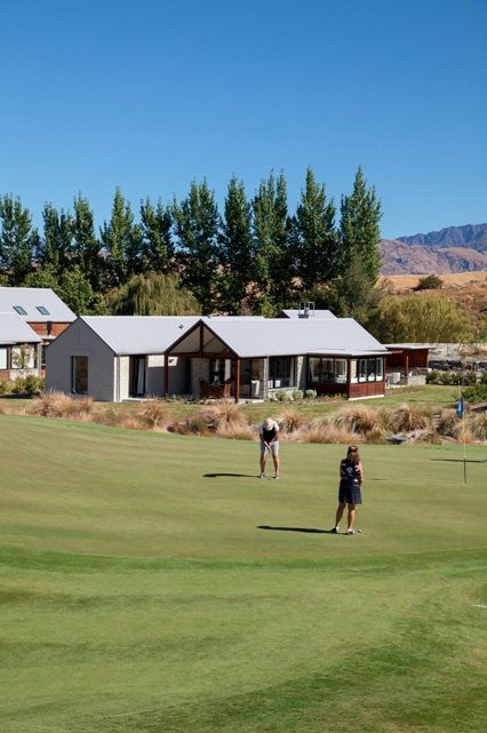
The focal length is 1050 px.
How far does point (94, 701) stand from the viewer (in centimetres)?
841

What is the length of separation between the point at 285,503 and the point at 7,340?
42.3 meters

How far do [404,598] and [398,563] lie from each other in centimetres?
203

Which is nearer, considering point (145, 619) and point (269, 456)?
point (145, 619)

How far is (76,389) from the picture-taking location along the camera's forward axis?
172 ft

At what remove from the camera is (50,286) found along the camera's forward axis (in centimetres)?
7956

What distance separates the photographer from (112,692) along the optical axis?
869cm

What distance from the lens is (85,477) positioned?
20.5 m

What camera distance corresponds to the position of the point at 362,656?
991 centimetres

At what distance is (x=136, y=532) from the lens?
51.5 feet

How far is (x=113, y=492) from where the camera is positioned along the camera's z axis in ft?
62.6

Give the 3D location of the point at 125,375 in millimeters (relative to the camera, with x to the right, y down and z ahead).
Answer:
(-5796, 448, 51469)

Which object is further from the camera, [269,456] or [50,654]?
[269,456]

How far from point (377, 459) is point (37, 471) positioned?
334 inches

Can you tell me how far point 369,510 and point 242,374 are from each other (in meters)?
35.6

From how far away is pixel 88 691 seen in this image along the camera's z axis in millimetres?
8703

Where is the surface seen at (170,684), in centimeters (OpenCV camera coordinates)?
(-62, 272, 898)

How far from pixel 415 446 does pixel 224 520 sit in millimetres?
13970

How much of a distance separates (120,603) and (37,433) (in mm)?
14681

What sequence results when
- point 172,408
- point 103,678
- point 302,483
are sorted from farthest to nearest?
point 172,408 → point 302,483 → point 103,678

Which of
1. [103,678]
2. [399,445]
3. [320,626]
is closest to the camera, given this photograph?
[103,678]

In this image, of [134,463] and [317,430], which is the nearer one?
[134,463]

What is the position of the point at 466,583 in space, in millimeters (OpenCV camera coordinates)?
(2783, 2705, 13086)
